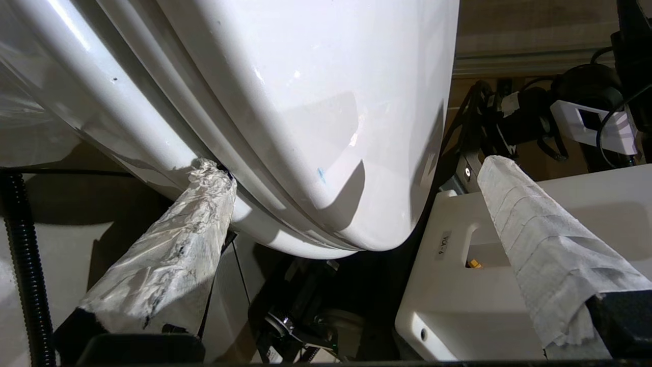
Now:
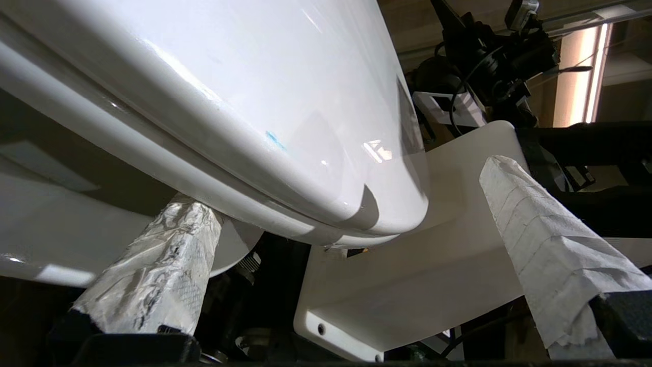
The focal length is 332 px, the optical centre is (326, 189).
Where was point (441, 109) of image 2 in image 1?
[585, 126]
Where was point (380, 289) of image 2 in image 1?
[514, 314]
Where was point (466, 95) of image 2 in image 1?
[623, 115]
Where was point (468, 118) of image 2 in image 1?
[615, 142]
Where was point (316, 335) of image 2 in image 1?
[417, 339]
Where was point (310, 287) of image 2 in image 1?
[419, 287]
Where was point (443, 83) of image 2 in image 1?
[598, 96]
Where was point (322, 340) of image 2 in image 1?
[422, 346]
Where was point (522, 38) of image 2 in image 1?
out of view
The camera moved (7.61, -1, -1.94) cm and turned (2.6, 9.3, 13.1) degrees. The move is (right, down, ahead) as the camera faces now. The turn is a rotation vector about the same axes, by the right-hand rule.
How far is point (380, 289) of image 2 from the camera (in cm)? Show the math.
Same point in image 1: (514, 314)
Lens distortion: small
With the camera's turn undone = (514, 314) rotated by (-2.6, -9.3, -13.1) degrees = (474, 283)
Parallax in x = 474 - 380 = 94 px
Pixels from centre = 474 - 326 = 148 px
Depth = (focal length · move right - pixels from centre · move ahead) / parallax = (332 · 7.61 - 148 · (-1.94)) / 94 = (2526.52 - (-287.12)) / 94 = 2813.64 / 94 = 29.9 cm
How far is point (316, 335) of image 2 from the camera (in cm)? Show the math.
Same point in image 1: (417, 339)
Lens distortion: small
With the camera's turn undone = (417, 339) rotated by (-2.6, -9.3, -13.1) degrees = (395, 333)
Parallax in x = 395 - 316 = 79 px
Pixels from centre = 395 - 326 = 69 px
Depth = (focal length · move right - pixels from centre · move ahead) / parallax = (332 · 7.61 - 69 · (-1.94)) / 79 = (2526.52 - (-133.86)) / 79 = 2660.38 / 79 = 33.7 cm
